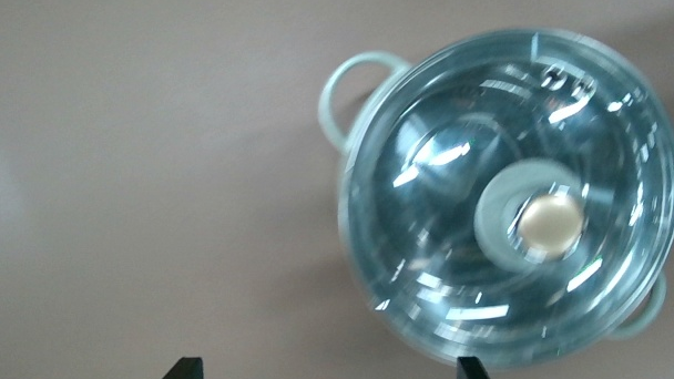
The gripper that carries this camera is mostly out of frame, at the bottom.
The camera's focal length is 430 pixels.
Tell me whether the jaws would still fall short of the domed lid once pushed 20 centimeters along their axis. Reply YES or NO. NO
Lateral shift needed to align the end effector with the domed lid? right 10.2 centimeters
